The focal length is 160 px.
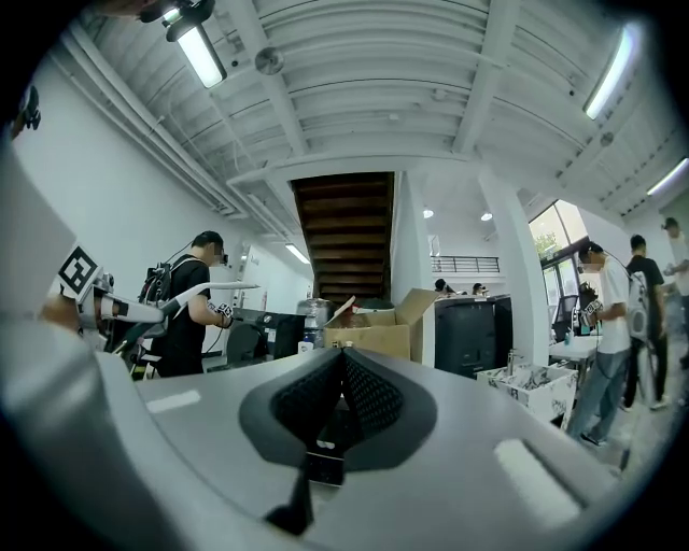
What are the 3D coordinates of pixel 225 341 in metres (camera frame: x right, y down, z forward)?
(-1.868, 1.117, 2.086)

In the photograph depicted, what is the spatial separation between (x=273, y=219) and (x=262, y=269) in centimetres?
124.8

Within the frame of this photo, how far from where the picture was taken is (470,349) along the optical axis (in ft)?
3.43

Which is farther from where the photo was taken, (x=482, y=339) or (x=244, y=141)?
(x=244, y=141)

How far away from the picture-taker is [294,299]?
174.12 inches

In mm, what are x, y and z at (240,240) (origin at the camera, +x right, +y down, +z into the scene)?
(-1900, -538, 2637)

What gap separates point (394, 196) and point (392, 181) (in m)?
0.45

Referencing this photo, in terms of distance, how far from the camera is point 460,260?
5988 millimetres

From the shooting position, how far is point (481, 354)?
3.325ft

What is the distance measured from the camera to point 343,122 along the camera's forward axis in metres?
1.24

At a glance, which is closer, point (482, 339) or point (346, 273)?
point (482, 339)

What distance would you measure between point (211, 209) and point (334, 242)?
1.97 m

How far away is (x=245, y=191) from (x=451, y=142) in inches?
103.11

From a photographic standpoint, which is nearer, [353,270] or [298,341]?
[298,341]

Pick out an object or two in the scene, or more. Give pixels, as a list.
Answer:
- white bar [204,287]

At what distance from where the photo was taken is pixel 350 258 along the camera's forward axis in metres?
2.56

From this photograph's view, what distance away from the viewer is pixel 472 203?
4.43m

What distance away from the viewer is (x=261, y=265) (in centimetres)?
313.1
